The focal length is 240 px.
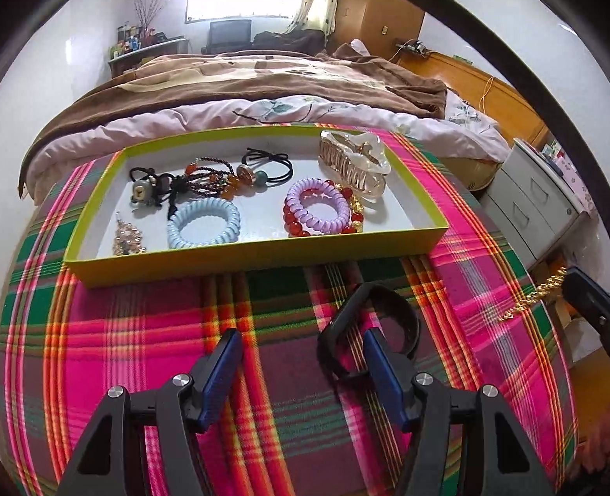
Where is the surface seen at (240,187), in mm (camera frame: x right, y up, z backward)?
(-55, 52, -197)

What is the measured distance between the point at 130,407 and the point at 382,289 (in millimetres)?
145

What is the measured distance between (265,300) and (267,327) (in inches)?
0.70

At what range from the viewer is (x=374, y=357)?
0.09 metres

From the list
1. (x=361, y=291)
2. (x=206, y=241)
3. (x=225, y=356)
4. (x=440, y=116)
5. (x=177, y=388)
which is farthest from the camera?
(x=440, y=116)

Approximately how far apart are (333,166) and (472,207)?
0.636 ft

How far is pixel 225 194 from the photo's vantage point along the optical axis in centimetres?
18.4

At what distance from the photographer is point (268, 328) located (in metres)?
0.13

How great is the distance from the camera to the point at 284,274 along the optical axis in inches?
6.02

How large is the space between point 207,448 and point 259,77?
94.2 centimetres

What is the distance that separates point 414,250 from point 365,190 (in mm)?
68

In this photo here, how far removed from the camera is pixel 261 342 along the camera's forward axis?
0.404 ft

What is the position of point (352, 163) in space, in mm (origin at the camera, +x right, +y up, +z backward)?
(40, 71, -191)

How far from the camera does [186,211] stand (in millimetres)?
164

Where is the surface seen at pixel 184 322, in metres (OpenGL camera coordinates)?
(-0.071, -0.042, -0.123)

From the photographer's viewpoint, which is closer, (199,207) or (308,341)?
(308,341)

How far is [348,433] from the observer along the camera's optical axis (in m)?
0.10

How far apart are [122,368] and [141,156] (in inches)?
8.03

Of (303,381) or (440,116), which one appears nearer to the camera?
(303,381)

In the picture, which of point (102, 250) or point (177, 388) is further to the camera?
point (102, 250)

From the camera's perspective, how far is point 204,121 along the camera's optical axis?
1.502 ft

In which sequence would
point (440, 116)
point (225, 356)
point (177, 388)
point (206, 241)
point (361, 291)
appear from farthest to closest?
point (440, 116), point (206, 241), point (361, 291), point (225, 356), point (177, 388)

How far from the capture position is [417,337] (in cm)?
12.1
